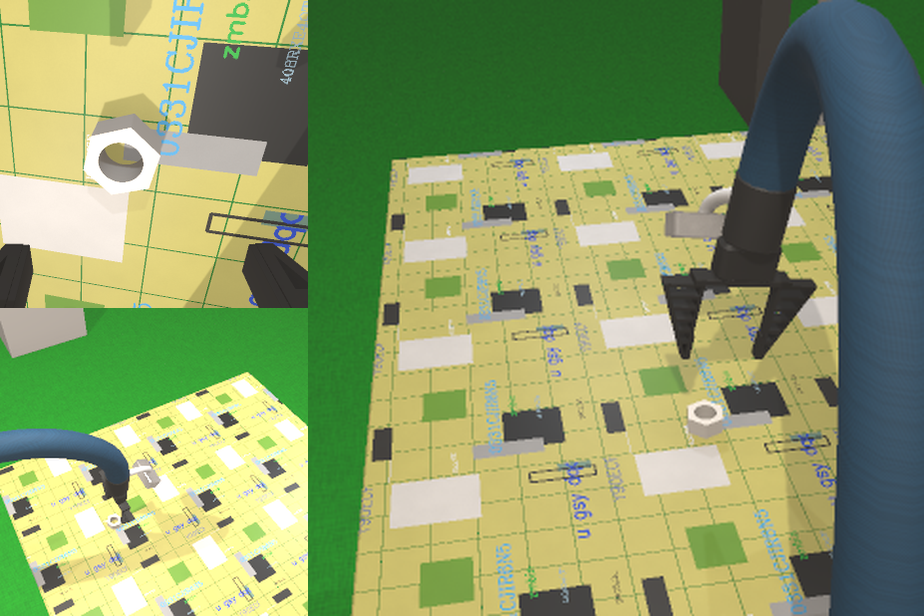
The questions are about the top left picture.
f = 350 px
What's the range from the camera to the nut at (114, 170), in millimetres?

171 mm

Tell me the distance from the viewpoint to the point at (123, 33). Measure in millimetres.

148 mm

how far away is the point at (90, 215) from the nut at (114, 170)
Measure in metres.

0.040 m

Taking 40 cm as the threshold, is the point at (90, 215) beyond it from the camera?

No

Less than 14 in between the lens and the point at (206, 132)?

Yes

